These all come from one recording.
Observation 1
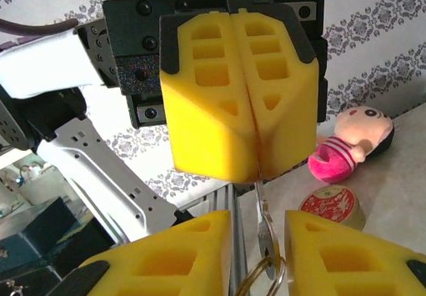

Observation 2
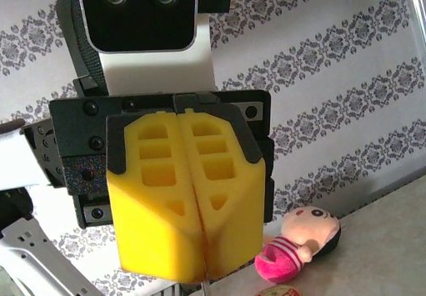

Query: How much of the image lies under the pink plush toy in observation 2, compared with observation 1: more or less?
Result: Less
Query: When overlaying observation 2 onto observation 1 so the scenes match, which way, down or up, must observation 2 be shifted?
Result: Up
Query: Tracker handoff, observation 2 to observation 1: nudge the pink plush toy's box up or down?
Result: Up
